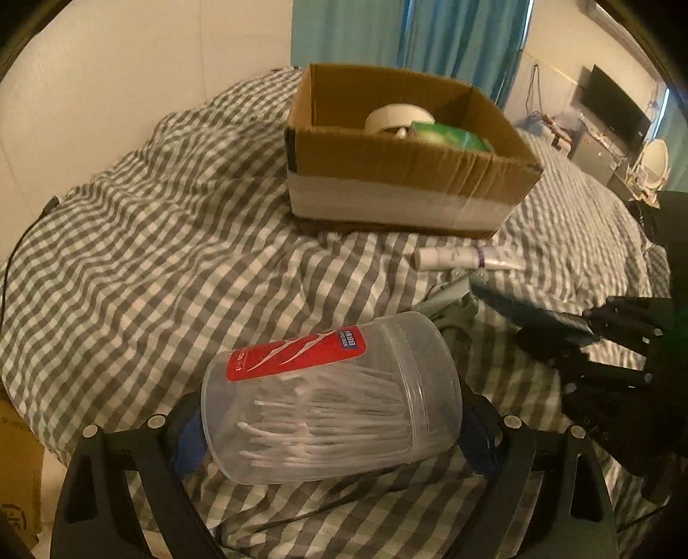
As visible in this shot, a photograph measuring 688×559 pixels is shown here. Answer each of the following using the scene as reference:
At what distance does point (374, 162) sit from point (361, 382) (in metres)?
0.137

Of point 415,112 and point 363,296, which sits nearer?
point 363,296

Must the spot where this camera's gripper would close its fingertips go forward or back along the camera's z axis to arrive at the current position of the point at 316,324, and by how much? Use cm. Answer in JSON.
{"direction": "forward", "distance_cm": 4.5}

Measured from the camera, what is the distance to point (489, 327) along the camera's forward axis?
0.544 feet

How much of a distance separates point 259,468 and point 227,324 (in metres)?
0.117

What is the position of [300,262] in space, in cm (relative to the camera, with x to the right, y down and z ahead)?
(-2.6, -2.4, 19.8)

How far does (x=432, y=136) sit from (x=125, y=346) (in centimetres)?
29.4

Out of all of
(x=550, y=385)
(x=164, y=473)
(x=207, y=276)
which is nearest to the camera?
(x=164, y=473)

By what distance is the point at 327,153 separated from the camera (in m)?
0.151

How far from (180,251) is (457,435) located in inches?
9.42

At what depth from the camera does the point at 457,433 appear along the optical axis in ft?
0.250

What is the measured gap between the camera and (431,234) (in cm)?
22.4

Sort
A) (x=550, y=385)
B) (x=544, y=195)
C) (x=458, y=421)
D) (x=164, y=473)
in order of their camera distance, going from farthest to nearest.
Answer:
(x=544, y=195), (x=550, y=385), (x=458, y=421), (x=164, y=473)

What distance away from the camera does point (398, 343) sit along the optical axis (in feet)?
0.291

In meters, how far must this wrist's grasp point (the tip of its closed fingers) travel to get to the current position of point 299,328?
0.049

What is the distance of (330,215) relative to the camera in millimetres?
205

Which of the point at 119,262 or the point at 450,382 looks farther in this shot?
the point at 119,262

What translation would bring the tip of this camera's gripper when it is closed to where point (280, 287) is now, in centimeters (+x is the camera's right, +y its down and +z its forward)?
(-3.9, -4.0, 5.7)

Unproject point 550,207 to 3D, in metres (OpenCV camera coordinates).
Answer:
(0.323, -0.130, 0.282)

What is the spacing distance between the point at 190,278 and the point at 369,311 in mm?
136

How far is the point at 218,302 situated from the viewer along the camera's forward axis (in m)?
0.176

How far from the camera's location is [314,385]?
82 mm

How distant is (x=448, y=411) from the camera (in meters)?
0.077

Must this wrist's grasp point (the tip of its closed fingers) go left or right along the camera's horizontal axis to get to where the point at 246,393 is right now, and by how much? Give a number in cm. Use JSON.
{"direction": "left", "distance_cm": 3.0}

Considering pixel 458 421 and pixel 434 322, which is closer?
pixel 458 421

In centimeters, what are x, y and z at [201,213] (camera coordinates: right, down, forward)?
(-12.8, -7.7, 22.3)

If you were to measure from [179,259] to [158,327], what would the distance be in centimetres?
7.1
